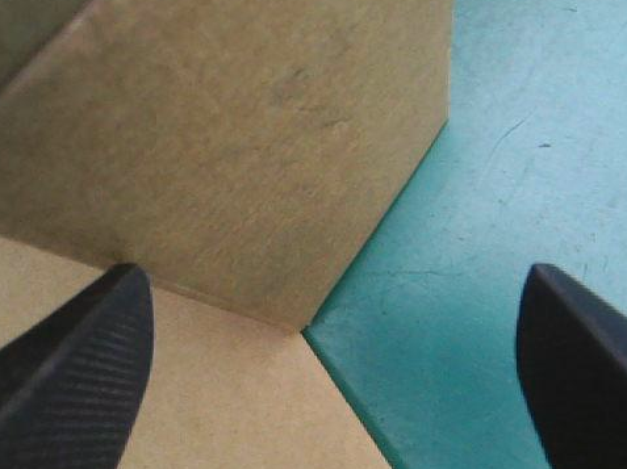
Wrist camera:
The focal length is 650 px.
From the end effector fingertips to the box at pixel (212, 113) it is 4.3 centimetres.
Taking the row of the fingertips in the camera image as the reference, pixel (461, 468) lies below it.
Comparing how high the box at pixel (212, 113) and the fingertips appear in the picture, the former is higher.
